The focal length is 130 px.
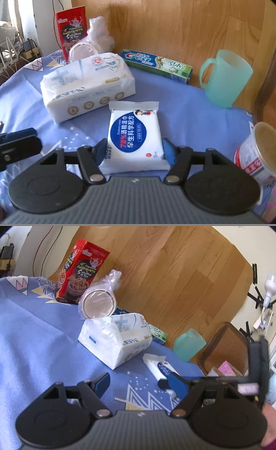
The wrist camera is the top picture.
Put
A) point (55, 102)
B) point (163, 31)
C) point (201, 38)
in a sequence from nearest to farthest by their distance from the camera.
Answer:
1. point (55, 102)
2. point (201, 38)
3. point (163, 31)

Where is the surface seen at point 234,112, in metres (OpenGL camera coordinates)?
(0.209, -0.003, -0.208)

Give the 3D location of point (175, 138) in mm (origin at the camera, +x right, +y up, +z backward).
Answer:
(58, -38, -172)

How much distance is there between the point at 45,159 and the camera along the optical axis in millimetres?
67

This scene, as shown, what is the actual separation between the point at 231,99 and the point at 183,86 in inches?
4.40

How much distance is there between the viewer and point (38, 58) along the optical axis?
1.206ft

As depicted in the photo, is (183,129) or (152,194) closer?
(152,194)

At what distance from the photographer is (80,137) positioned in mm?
173

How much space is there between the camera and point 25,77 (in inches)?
13.23

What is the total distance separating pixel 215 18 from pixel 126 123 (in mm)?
313

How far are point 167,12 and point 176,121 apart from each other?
28.4 cm

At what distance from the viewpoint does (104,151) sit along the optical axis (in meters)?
0.113

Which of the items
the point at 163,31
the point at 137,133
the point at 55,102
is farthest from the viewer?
the point at 163,31

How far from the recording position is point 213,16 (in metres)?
0.199

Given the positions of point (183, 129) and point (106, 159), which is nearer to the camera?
point (106, 159)

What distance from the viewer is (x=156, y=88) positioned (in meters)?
0.262

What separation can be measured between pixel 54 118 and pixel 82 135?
2.24 inches

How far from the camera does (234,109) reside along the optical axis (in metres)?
0.216

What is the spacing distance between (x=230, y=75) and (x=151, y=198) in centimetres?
24.0

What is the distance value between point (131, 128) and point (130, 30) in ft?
1.150

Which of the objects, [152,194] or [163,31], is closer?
[152,194]

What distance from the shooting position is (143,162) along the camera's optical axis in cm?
12.3

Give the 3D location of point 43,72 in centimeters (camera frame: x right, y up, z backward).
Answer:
(-30.9, 13.2, -34.8)
